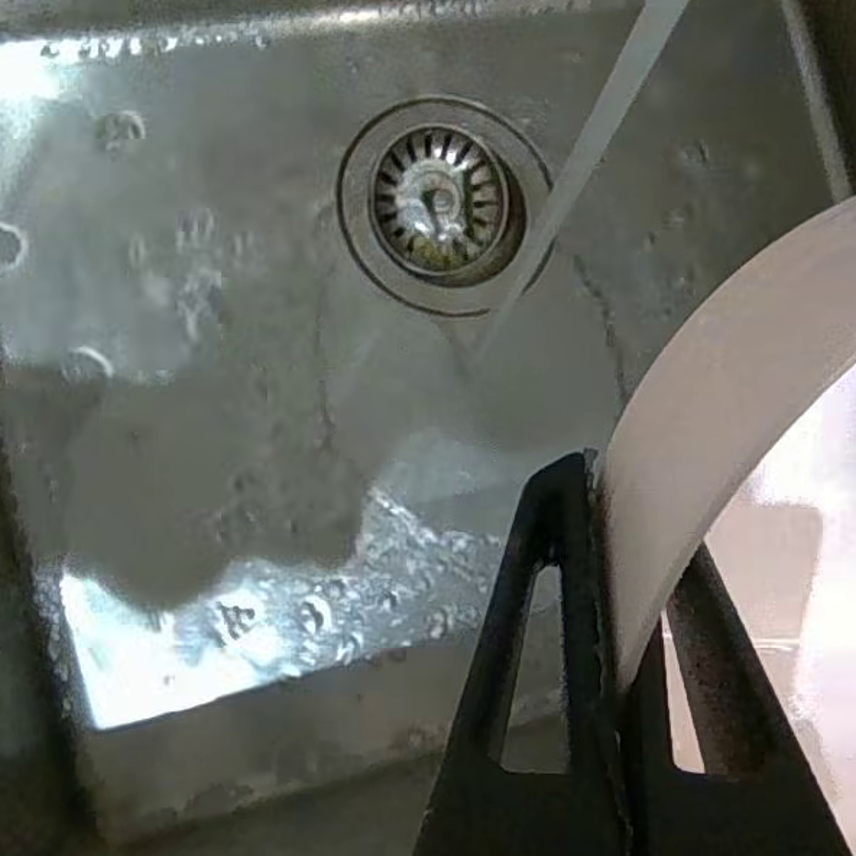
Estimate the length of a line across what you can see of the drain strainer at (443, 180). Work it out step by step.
Physical size ≈ 11.4 cm
Opposite edges: (393, 294), (476, 106)
Size in pixels = √((476 - 393)² + (294 - 106)²) = 206 px
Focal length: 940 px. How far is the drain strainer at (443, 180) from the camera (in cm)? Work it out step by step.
Depth = focal length × physical size / size in pixels = 940 × 11.4 / 206 = 52.0 cm
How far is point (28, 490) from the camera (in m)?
0.45
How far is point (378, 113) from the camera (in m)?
0.50
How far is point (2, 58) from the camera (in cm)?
45.3
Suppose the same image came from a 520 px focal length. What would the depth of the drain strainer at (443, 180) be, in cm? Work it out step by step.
Depth = focal length × physical size / size in pixels = 520 × 11.4 / 206 = 28.8 cm
